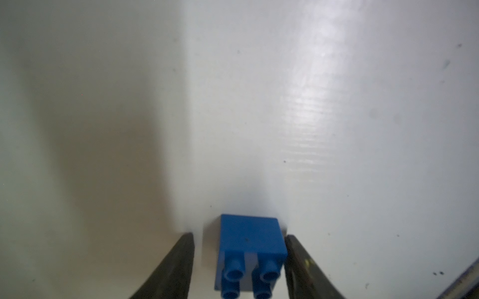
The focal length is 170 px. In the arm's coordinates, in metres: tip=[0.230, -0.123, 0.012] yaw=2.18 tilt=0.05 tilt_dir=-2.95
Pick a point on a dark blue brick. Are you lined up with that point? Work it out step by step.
Dark blue brick: pixel (252, 241)
Where the gripper would land: (238, 243)
Offset right in the picture ~ 0.006 m
Offset up in the picture ~ 0.016 m
Picture right, in the arm's axes = (cos(yaw), sin(yaw)) = (cos(2.18), sin(2.18)) = (-0.572, 0.820)
Picture up, in the arm's axes = (-sin(yaw), cos(yaw)) = (-0.820, -0.572)
Move = offset right * picture right + offset up * picture up = 0.006 * (-0.572, 0.820) + 0.016 * (-0.820, -0.572) = (-0.017, -0.004) m
New position = tip + move = (0.230, -0.123) + (-0.017, -0.004) = (0.213, -0.127) m
Length of the move = sqrt((-0.017)**2 + (-0.004)**2) = 0.017 m
Lined up (within 0.02 m)? 0.017 < 0.02, so yes
